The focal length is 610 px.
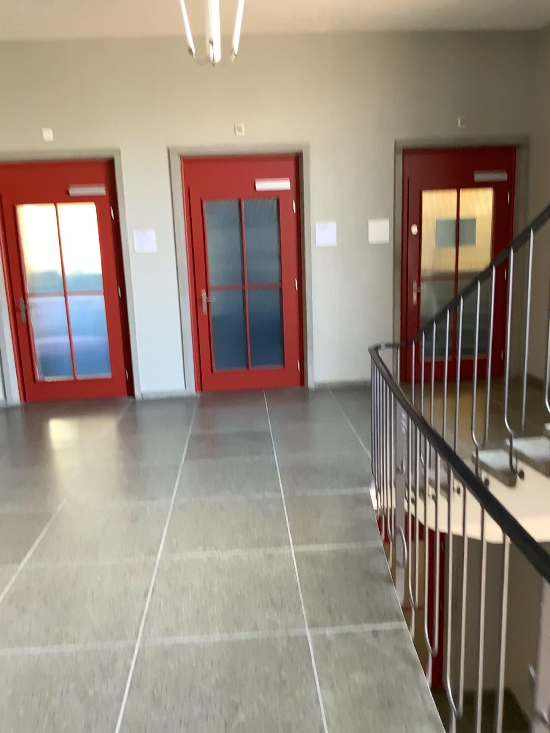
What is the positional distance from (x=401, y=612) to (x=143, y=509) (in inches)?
68.9

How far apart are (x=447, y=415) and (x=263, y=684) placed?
171 cm

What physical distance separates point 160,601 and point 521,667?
5.67 ft

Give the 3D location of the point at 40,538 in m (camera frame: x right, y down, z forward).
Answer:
(-1.28, 0.99, 3.34)

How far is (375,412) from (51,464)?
2.43 metres

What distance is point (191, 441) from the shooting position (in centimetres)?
493

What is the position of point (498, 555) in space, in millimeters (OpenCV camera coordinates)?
(567, 497, 1539)

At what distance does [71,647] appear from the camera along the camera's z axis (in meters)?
2.44

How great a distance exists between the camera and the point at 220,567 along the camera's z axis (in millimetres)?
3004

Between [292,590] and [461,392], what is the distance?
1.31 m

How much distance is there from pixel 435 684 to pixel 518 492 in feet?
3.25

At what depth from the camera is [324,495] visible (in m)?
3.83

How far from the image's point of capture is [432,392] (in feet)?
11.4

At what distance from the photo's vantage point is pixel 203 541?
327 cm

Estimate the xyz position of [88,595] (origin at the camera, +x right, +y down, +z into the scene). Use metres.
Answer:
(-0.84, 1.08, 2.78)

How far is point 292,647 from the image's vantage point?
2396mm

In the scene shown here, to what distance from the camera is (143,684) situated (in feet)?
7.30

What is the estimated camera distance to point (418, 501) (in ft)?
7.64
